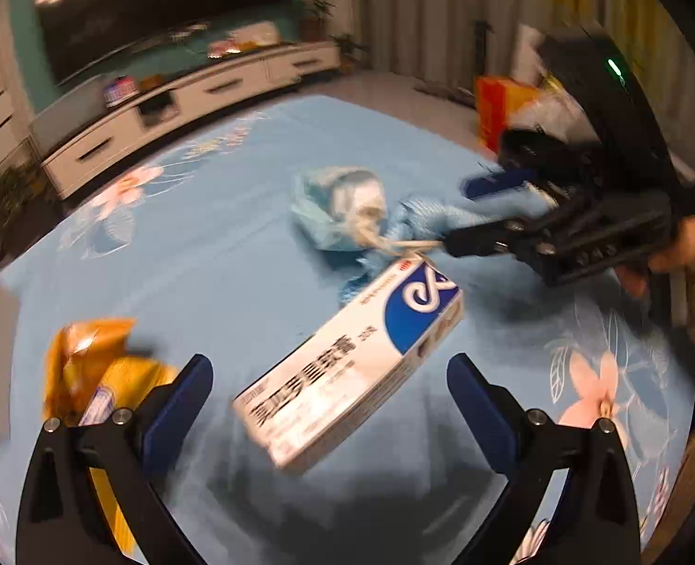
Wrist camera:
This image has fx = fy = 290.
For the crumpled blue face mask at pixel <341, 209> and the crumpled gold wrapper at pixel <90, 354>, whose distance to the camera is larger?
crumpled blue face mask
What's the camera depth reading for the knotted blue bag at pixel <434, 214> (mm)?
180
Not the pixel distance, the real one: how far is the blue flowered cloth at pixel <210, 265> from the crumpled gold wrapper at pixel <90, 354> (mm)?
109
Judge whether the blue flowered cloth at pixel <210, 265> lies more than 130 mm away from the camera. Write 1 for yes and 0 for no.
1
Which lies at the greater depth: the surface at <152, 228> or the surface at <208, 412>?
surface at <152, 228>
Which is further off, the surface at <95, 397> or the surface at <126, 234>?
surface at <126, 234>
